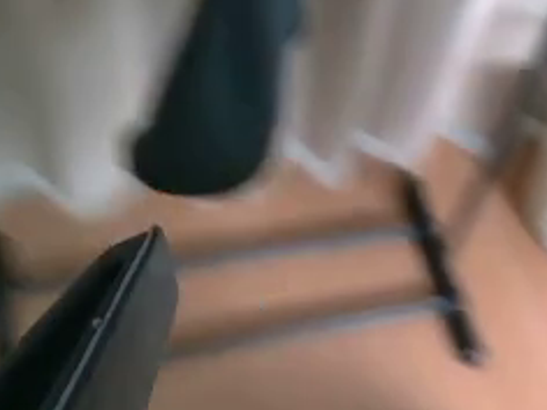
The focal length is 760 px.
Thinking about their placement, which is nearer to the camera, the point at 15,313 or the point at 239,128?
the point at 239,128

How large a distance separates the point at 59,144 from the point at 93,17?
25.4cm

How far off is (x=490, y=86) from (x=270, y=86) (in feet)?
3.332

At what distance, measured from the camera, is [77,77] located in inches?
48.01

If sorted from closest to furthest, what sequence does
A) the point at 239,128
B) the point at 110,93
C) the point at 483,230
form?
the point at 239,128 < the point at 110,93 < the point at 483,230

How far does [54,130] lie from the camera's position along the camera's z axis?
1.279 m

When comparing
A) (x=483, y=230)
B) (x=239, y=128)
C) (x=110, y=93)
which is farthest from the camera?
(x=483, y=230)

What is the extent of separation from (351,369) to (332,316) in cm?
10.7

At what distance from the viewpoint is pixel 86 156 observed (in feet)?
4.468

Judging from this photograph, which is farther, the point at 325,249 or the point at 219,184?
the point at 325,249

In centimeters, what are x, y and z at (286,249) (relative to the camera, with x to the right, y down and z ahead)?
(2.9, 8.2, 142.2)

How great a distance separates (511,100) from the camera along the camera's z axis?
1.486 metres

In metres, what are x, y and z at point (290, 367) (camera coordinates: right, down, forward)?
(0.033, 0.279, 1.303)

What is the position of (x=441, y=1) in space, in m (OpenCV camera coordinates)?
(0.274, -0.329, 1.236)

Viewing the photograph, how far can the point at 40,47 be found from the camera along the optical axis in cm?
113.9

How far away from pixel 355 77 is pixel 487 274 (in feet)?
1.513

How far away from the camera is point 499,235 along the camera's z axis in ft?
4.904

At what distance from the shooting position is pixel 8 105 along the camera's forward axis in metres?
1.291

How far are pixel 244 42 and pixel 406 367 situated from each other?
91.3cm

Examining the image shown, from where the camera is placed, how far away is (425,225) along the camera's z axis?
4.774 ft

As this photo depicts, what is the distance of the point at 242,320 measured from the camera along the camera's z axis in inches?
52.92

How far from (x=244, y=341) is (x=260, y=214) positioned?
27.4 cm
